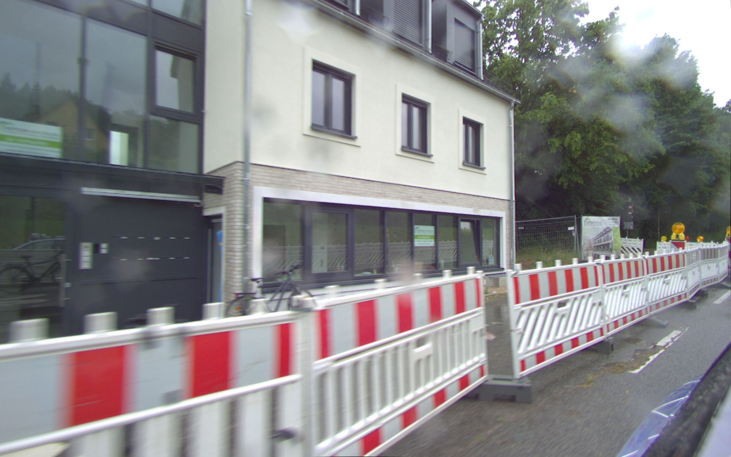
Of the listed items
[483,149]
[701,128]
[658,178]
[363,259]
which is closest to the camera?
[483,149]

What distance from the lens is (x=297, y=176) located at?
22.8 feet

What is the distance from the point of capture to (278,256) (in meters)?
9.93

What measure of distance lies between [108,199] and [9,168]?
1314 mm

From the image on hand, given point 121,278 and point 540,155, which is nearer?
point 121,278

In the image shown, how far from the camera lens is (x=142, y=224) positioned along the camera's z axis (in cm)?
683

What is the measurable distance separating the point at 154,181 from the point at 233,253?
2181mm

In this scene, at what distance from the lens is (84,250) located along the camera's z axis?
6.23m

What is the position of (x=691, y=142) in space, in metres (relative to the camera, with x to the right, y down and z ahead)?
(17.63, -4.21, 20.14)

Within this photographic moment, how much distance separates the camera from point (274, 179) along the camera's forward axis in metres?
6.66

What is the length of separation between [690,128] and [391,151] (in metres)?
21.6

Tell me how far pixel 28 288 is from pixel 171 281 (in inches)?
184

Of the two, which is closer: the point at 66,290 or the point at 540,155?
the point at 66,290

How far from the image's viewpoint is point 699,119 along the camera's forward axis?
2026cm

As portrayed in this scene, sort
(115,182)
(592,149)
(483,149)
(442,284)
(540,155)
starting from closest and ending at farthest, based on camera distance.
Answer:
(115,182), (442,284), (483,149), (592,149), (540,155)

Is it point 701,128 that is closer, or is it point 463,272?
point 463,272

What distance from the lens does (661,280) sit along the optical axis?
6.58 metres

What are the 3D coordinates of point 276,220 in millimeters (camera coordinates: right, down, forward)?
(-2050, -78, 9272)

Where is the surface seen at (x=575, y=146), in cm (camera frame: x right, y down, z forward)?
(906, -315, 1595)

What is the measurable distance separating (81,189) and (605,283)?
7.97 metres

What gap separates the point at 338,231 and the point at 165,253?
769 cm

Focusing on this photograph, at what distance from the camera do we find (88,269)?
6.26 meters

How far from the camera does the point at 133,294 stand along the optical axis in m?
6.70
